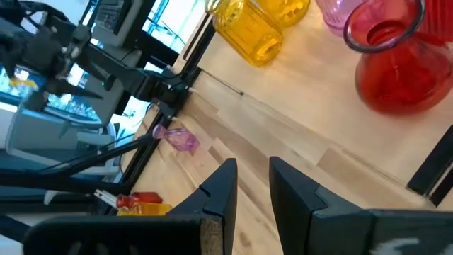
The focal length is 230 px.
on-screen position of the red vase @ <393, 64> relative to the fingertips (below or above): above
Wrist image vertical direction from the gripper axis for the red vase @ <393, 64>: up
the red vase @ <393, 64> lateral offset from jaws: 4in right
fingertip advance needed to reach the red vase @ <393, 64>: 3in
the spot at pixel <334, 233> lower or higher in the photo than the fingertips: lower
